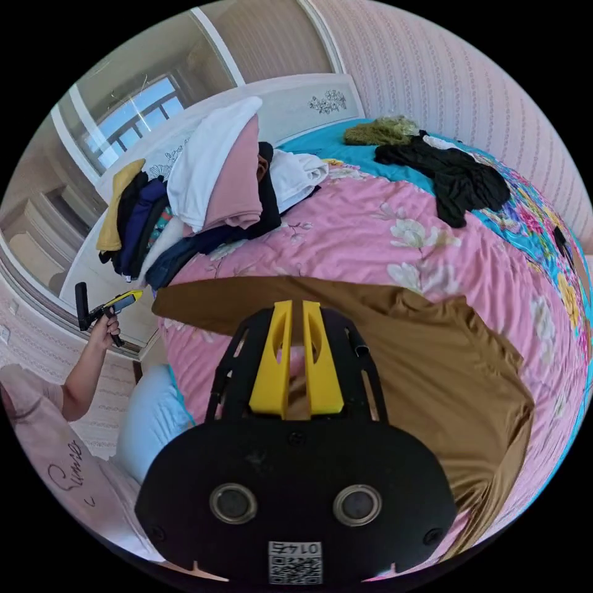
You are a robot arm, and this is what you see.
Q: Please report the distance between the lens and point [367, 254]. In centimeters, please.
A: Roughly 32.7 cm.
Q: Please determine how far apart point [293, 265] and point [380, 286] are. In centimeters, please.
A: Roughly 18.3 cm.
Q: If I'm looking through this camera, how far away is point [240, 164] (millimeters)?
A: Roughly 289 mm.
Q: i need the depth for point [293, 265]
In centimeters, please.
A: Roughly 36.7 cm.
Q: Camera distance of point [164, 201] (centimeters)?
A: Roughly 38.7 cm.
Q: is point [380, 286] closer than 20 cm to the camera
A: Nope.
